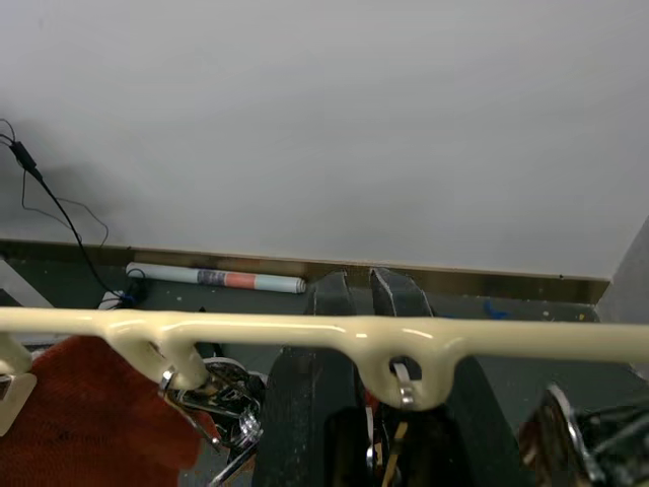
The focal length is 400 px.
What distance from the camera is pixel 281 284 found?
107.7cm

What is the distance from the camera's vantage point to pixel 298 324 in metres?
0.06

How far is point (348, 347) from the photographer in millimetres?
61

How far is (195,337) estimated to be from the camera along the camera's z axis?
6.6 centimetres

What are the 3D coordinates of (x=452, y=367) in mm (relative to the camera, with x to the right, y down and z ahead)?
(21, 20, 64)

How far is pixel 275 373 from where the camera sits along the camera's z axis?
0.208 ft

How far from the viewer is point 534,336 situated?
69 millimetres

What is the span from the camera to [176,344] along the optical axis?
0.07 meters

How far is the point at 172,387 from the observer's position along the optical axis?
0.08m

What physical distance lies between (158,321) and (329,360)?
29 millimetres

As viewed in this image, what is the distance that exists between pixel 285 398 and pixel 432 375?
23 millimetres

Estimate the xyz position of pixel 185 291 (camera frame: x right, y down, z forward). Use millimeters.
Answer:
(-417, 142, 1169)

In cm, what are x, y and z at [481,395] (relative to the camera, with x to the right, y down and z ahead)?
(2.6, 2.6, 6.7)

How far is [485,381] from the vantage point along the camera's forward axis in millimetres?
69
